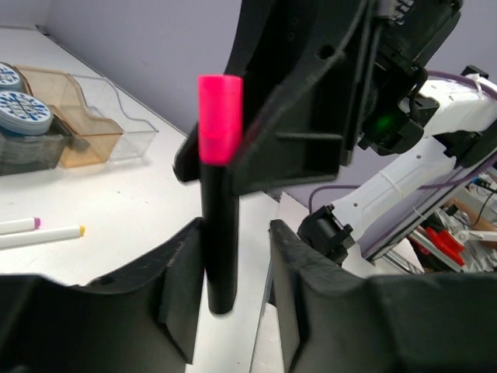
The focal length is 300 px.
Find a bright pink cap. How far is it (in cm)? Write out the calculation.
Position in the image: (220, 91)
Endpoints: (220, 75), (220, 165)
Apparent span = 165 − 75 = 90 px
Actual span ≈ 3.2 cm
Distance = focal length × actual span / apparent span = 300 × 3.2 / 90 = 10.7 cm
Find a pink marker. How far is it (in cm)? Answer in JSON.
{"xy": [32, 223], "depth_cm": 33.9}
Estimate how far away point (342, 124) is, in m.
0.152
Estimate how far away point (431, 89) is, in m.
0.330
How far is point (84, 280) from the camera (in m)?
0.337
